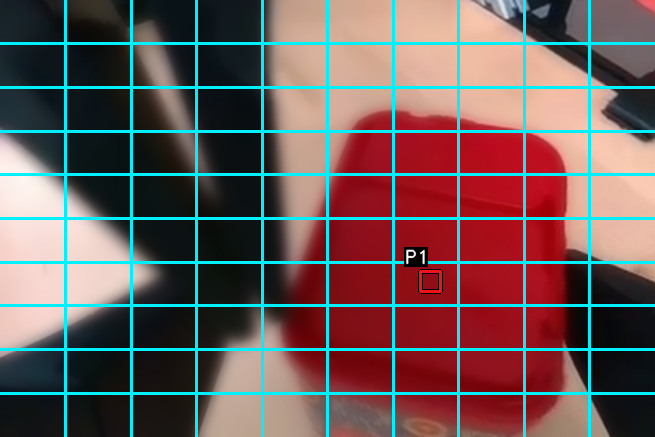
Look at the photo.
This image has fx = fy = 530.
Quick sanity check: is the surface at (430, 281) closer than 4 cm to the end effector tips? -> Yes
